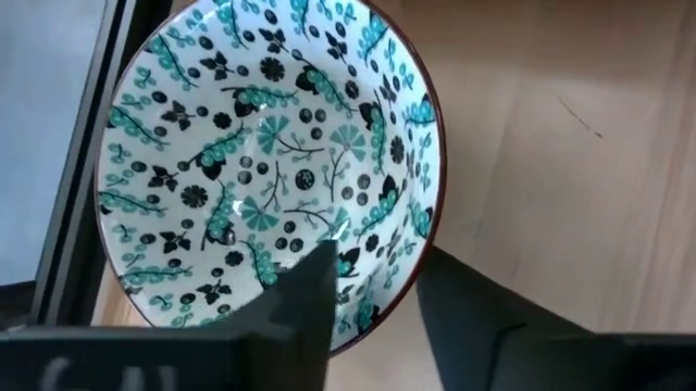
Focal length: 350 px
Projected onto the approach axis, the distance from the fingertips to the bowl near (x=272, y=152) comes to 4.4 centimeters.
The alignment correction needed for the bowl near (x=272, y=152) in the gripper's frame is 4.2 centimeters to the left and 2.4 centimeters up.
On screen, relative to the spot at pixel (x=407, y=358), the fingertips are higher.
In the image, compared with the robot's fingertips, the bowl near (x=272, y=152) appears higher.
